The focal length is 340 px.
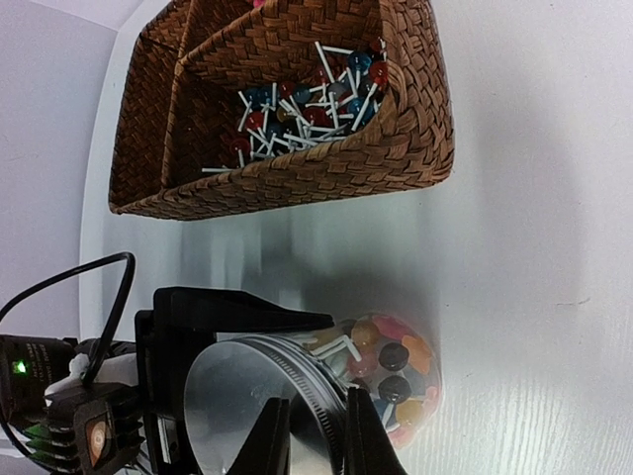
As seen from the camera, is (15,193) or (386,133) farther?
(15,193)

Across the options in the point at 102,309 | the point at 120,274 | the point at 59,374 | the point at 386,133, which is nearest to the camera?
the point at 386,133

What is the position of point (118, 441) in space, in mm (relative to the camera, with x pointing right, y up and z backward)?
(-78, -83, -107)

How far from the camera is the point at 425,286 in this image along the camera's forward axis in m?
0.17

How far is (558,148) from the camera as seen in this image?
0.13m

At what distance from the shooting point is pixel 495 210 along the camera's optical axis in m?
0.15

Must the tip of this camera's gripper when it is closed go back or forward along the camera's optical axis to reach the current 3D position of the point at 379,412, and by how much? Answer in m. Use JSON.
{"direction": "forward", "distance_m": 0.050}

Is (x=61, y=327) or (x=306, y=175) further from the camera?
(x=61, y=327)

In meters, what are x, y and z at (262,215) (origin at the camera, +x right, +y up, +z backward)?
(-0.035, 0.017, -0.249)

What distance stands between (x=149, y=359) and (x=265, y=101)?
0.18 metres

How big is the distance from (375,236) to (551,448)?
0.16m

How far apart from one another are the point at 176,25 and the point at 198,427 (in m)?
0.33

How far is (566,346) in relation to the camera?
0.12m

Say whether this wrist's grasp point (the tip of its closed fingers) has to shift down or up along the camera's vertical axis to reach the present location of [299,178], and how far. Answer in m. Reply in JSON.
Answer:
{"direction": "up", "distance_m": 0.080}

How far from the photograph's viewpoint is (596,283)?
11.8 centimetres

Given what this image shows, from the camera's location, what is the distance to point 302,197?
0.19m

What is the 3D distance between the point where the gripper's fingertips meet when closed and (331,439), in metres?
0.01

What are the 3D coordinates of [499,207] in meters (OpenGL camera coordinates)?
(0.095, 0.015, -0.151)

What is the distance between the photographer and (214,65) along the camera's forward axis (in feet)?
0.68

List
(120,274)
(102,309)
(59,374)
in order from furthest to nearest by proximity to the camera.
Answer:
1. (102,309)
2. (120,274)
3. (59,374)

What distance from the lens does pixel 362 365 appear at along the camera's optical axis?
0.505ft

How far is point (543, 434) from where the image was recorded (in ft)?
0.40

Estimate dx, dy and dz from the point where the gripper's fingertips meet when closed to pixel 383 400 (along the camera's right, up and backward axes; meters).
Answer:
(0.035, -0.024, -0.052)

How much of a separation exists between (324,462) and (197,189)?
5.65 inches

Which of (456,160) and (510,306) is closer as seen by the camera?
(510,306)

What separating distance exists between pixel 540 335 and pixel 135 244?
0.42 m

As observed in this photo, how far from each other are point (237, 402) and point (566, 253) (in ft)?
0.51
